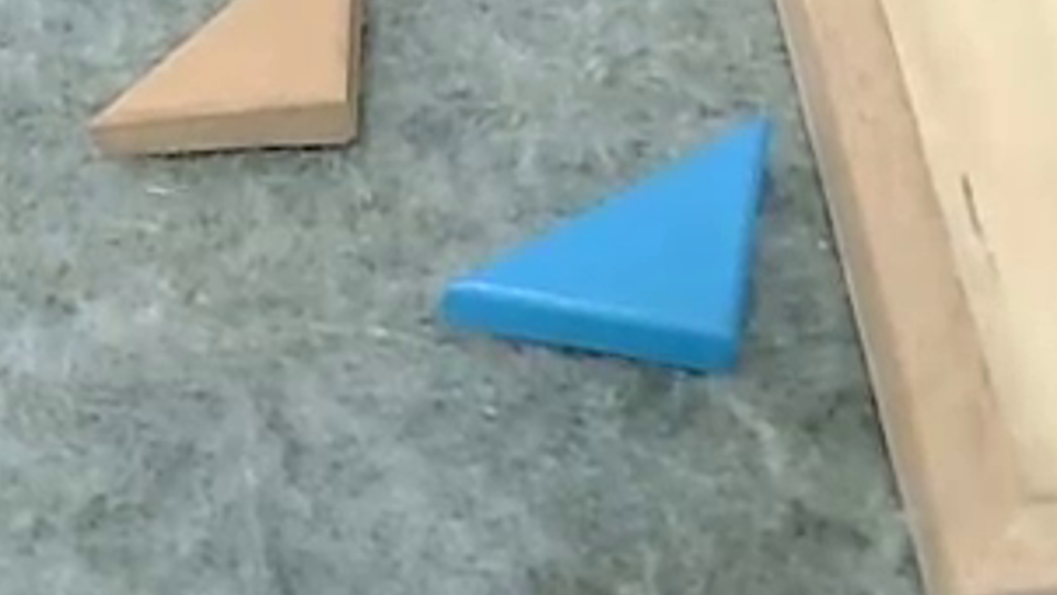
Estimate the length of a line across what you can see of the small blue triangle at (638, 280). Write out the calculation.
True size ≈ 2.2 cm
Edges: (597, 206), (685, 366)
Size in pixels = √((685 - 597)² + (366 - 206)²) = 183 px
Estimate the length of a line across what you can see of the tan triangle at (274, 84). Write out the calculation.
True size ≈ 2.3 cm
Edges: (217, 16), (325, 145)
Size in pixels = √((325 - 217)² + (145 - 16)²) = 168 px
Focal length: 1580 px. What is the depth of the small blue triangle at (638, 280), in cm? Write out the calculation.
Distance from the camera = focal length · true size / size in pixels = 1580 · 2.2 / 183 = 19.0 cm
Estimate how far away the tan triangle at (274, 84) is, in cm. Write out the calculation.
Distance from the camera = focal length · true size / size in pixels = 1580 · 2.3 / 168 = 21.6 cm
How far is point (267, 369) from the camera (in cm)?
19.6
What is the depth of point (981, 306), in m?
0.188
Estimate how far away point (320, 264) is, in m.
0.202
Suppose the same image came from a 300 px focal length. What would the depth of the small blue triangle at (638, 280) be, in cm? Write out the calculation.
Distance from the camera = focal length · true size / size in pixels = 300 · 2.2 / 183 = 3.6 cm
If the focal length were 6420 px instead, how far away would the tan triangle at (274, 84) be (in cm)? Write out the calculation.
Distance from the camera = focal length · true size / size in pixels = 6420 · 2.3 / 168 = 87.9 cm
